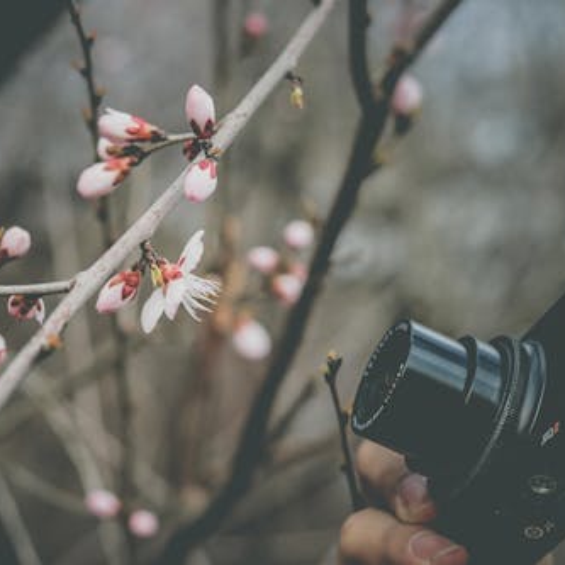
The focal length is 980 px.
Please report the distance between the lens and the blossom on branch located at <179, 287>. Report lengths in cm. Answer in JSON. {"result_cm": 24.8}
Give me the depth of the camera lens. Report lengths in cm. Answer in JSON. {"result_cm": 26.8}
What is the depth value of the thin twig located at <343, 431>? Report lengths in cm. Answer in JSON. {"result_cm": 28.0}
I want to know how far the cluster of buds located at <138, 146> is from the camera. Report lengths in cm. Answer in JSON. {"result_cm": 26.8}
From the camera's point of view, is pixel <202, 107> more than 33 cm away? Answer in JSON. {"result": false}
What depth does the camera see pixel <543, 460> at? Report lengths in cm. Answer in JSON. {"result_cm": 25.7}
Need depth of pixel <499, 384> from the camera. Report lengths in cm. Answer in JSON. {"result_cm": 27.5}
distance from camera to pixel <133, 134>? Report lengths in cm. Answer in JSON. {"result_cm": 26.8}
